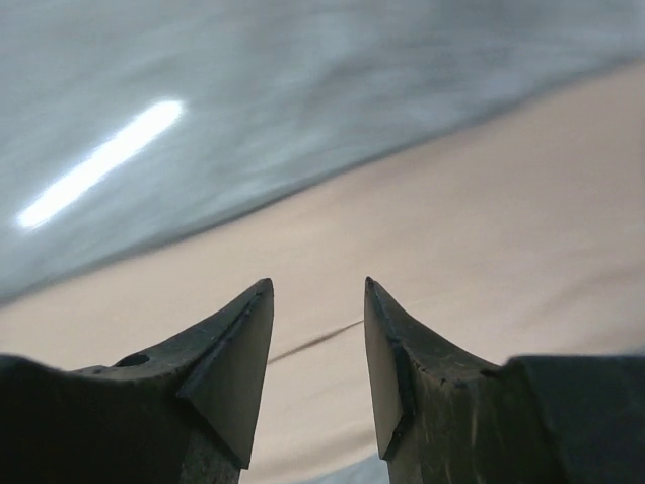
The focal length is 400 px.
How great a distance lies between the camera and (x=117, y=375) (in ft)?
0.21

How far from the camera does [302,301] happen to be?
26.1 centimetres

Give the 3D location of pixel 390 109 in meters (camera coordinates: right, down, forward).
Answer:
(0.037, -0.072, 0.216)

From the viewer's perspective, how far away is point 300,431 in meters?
0.31

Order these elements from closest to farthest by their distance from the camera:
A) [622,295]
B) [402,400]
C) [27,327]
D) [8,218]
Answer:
[402,400] → [8,218] → [27,327] → [622,295]

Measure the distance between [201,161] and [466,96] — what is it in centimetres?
15.0

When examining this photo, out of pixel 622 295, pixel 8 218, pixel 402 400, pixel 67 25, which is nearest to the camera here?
pixel 402 400

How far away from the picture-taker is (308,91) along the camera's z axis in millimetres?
209

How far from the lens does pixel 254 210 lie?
0.23 meters

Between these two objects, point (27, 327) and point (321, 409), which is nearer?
point (27, 327)

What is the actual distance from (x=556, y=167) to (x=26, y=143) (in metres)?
0.30

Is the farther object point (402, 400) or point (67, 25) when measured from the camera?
point (67, 25)

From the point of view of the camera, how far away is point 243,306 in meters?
0.12

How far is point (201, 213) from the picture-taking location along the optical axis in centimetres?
23.1

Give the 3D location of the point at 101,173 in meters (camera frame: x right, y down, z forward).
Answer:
(-0.119, -0.037, 0.216)

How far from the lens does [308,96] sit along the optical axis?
21.0cm

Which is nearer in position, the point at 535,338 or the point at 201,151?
the point at 201,151

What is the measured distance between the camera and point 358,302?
266 millimetres

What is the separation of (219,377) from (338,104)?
0.17 m

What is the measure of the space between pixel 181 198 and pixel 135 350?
0.11 m

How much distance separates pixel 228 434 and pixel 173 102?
6.77 inches

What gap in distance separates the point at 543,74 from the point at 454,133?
5.7cm

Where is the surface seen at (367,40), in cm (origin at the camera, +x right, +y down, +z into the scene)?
(2.3, -10.3, 20.1)
